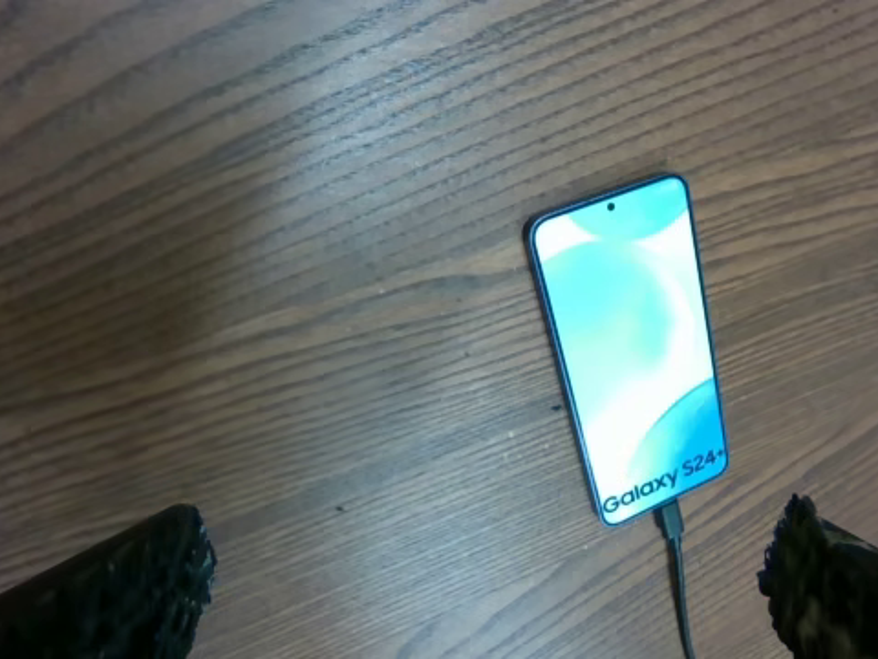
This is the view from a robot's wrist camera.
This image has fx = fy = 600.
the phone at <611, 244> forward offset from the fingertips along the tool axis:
169 mm
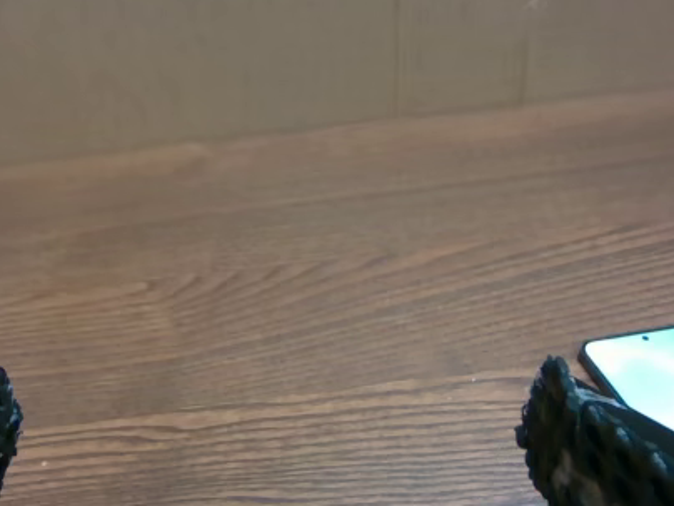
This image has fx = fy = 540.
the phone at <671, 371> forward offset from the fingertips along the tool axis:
142 mm
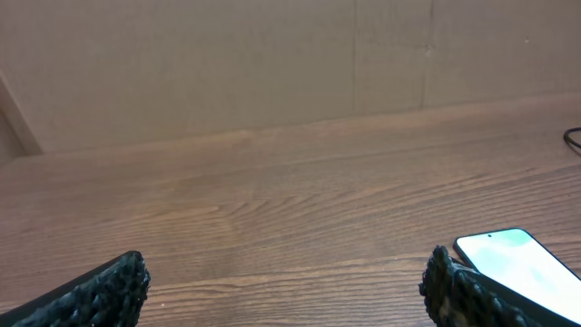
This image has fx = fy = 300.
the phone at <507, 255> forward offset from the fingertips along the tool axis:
140 mm
